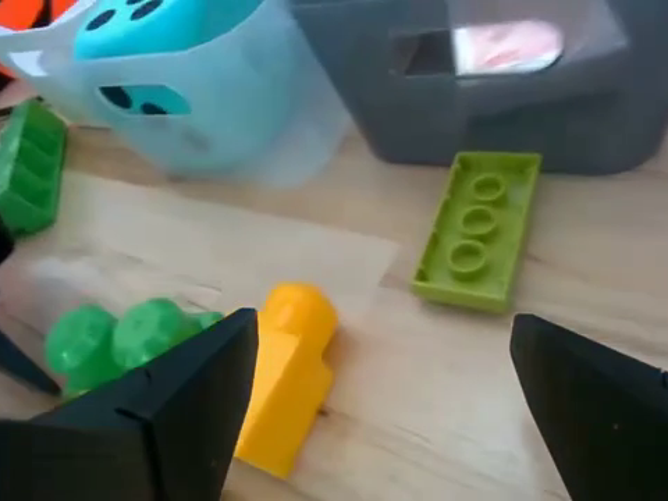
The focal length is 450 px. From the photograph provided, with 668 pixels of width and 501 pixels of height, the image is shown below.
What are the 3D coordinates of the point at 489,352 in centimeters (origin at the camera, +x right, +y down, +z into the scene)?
(5.1, 3.4, 14.8)

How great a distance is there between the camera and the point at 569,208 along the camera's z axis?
169 mm

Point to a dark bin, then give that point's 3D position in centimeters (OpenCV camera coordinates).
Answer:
(510, 91), at (6.0, -5.4, 15.3)

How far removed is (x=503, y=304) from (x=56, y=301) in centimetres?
22.8

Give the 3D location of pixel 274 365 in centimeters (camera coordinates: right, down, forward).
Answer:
(-1.8, 3.5, 13.8)

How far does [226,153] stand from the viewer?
0.759 feet

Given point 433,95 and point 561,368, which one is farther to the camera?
point 433,95

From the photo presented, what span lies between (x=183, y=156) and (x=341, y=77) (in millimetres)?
111

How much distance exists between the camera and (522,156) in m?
0.173

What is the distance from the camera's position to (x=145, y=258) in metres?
0.241

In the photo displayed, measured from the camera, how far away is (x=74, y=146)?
1.148 feet

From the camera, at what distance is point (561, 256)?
0.159 m

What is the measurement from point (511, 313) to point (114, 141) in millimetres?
301

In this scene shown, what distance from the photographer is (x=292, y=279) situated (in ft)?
0.645

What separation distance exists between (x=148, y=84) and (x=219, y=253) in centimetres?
8.1

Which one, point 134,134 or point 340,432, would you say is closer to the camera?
point 340,432

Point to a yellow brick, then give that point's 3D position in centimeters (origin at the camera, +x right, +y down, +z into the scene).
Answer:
[285, 375], at (-1.4, 3.7, 13.7)

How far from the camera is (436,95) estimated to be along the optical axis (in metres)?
0.168

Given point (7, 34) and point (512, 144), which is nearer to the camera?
point (512, 144)
